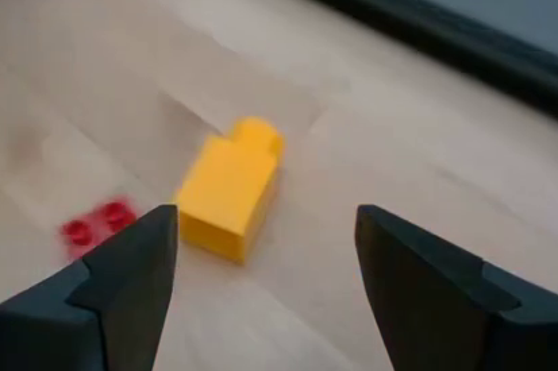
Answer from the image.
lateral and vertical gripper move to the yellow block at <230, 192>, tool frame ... 1 centimeter to the left, 2 centimeters down
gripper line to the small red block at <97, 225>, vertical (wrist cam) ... 4 centimeters down
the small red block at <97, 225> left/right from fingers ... 6 centimeters to the left
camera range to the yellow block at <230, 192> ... 17 centimeters
